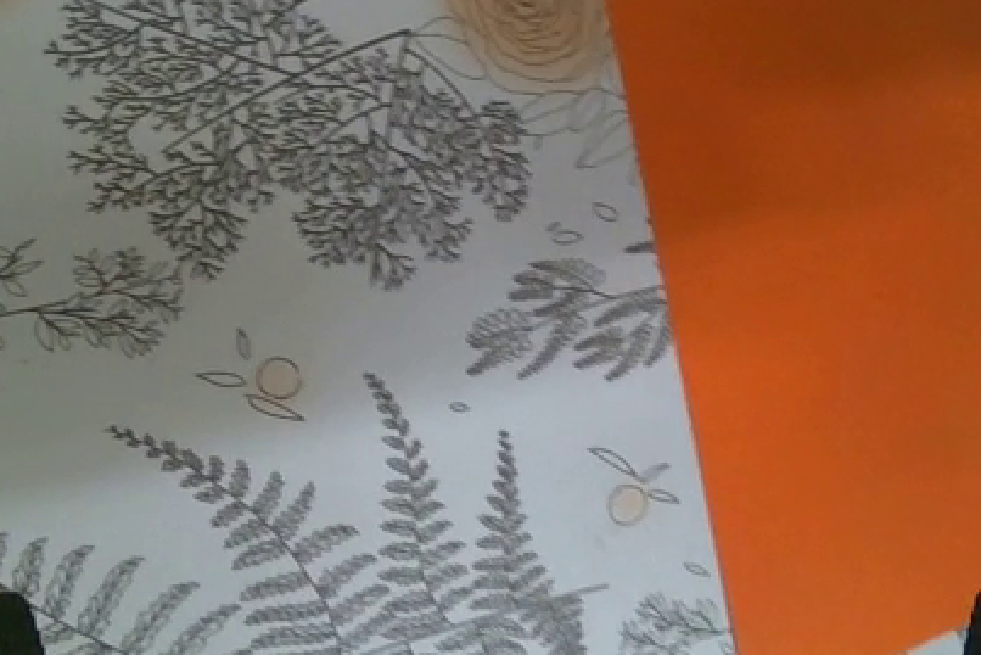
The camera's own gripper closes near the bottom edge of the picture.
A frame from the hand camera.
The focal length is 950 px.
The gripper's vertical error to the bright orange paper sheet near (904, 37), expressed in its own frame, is 1 in up.
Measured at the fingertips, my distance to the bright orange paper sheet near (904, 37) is 7 in.
